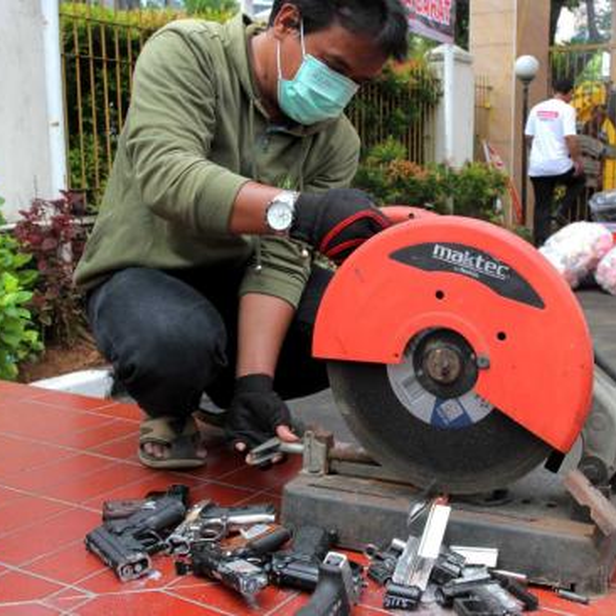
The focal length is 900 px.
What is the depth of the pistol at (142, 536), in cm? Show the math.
Endpoints: (179, 495), (110, 569)
True size ≈ 20.9 cm
Apparent size = √((179 - 110)² + (569 - 495)²) = 101 px
Depth = focal length · true size / apparent size = 900 · 20.9 / 101 = 186.2 cm
